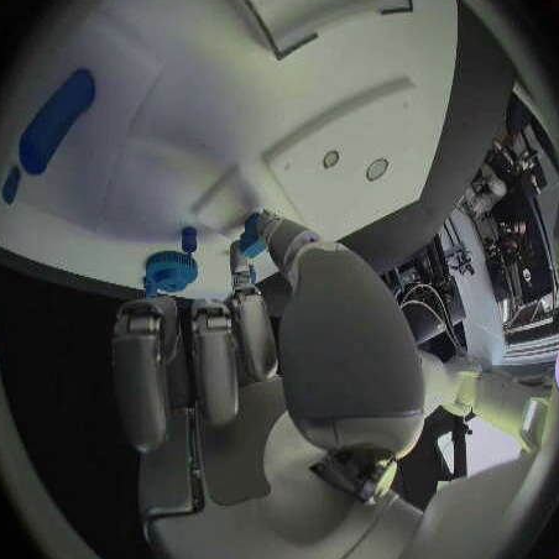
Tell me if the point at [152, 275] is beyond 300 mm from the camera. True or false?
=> false
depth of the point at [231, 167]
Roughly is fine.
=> 102 mm
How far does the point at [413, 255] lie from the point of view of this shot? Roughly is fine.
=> 438 mm
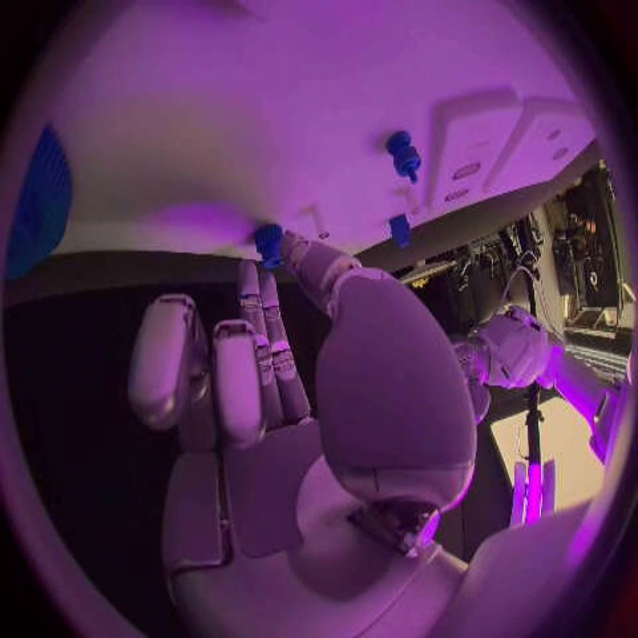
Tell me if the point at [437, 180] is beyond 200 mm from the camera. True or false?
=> false
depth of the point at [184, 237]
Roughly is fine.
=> 90 mm
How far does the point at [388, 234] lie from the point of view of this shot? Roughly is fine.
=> 210 mm
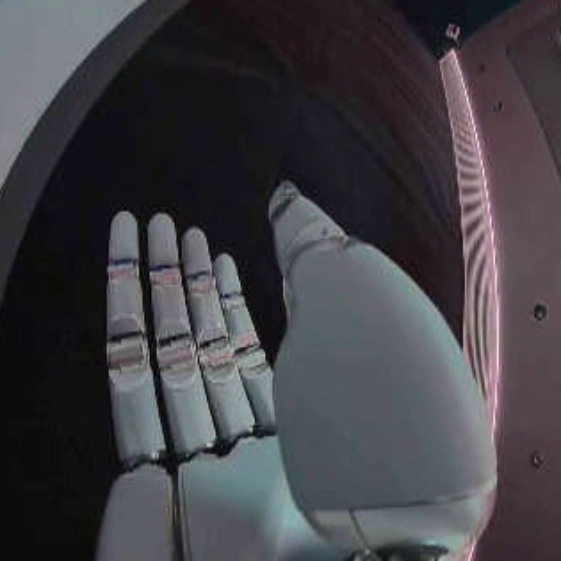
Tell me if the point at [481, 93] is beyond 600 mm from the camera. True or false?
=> true
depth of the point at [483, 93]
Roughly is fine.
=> 1293 mm
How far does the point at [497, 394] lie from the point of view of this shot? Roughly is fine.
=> 921 mm
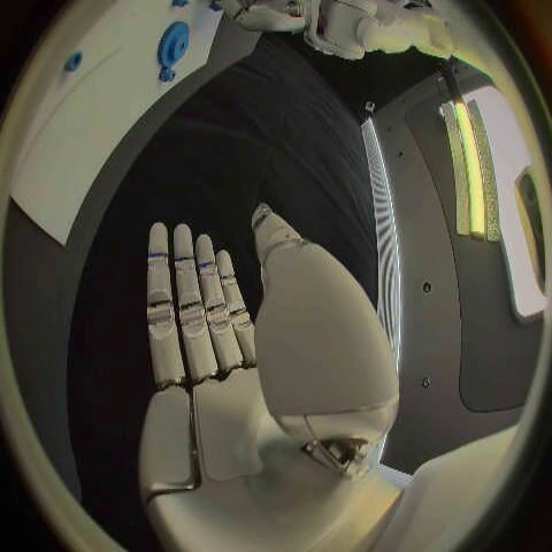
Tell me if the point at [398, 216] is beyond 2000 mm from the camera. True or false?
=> false
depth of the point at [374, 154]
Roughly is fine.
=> 1443 mm
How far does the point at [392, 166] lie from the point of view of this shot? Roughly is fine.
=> 1319 mm
